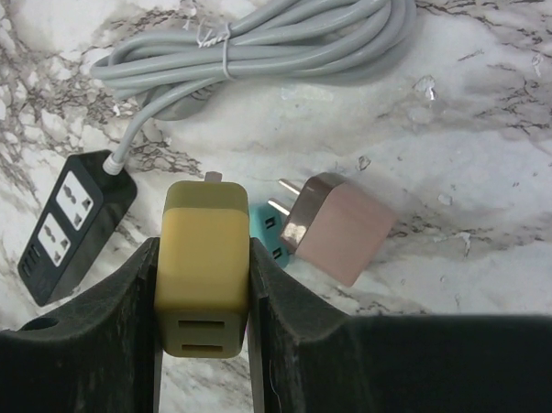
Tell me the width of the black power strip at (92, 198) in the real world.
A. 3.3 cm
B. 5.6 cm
B. 5.6 cm

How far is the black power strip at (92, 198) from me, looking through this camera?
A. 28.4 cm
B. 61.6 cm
A. 28.4 cm

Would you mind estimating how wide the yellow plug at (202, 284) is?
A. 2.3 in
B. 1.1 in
B. 1.1 in

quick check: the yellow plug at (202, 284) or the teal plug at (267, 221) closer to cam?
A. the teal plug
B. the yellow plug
B. the yellow plug

